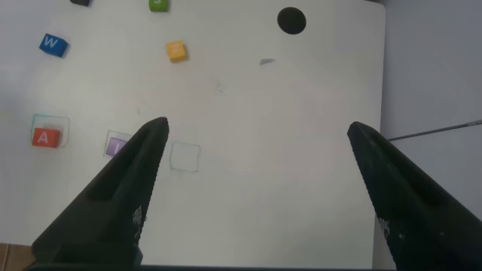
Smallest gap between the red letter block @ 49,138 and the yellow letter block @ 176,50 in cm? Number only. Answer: 22.1
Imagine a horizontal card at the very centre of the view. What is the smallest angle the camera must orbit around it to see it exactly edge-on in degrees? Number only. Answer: 79
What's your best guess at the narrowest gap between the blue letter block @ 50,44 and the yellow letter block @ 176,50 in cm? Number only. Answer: 17.2
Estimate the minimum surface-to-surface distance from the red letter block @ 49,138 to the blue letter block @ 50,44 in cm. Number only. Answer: 12.8
